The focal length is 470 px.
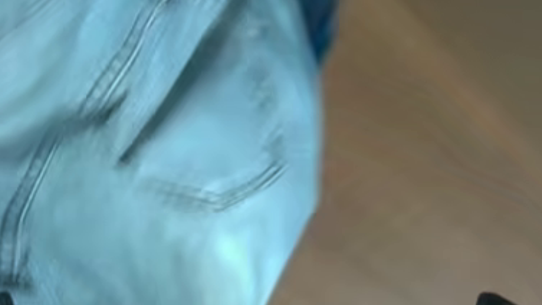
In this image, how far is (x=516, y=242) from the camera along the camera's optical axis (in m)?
0.479

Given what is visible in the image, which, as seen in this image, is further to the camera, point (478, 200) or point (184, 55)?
point (478, 200)

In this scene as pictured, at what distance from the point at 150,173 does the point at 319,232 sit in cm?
17.0

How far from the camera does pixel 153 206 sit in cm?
25.2

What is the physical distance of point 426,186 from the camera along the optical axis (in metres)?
0.438

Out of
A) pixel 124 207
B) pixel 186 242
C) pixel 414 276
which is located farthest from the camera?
pixel 414 276

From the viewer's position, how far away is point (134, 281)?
24.3 centimetres

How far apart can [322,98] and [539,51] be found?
236 mm

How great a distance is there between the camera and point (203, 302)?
0.275 metres

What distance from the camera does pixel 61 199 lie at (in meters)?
0.232

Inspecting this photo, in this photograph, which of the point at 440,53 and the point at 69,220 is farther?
the point at 440,53

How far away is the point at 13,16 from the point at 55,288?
13.4 centimetres

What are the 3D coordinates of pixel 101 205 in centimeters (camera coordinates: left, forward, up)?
(8.8, 23.8, -2.7)

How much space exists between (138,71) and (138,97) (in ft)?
0.044

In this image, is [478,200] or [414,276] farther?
[478,200]

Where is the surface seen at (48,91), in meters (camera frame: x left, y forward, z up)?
(0.111, 0.226, 0.030)

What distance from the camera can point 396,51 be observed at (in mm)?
446

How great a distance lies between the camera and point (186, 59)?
24.5 cm

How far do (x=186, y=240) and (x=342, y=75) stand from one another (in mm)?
221

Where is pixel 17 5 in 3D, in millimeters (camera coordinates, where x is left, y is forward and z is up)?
(126, 224, 73)

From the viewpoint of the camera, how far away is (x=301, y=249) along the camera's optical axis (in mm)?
373

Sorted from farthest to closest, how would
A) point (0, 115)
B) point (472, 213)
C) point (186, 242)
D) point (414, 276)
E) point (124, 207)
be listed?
point (472, 213) → point (414, 276) → point (186, 242) → point (124, 207) → point (0, 115)

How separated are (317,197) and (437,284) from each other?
145mm
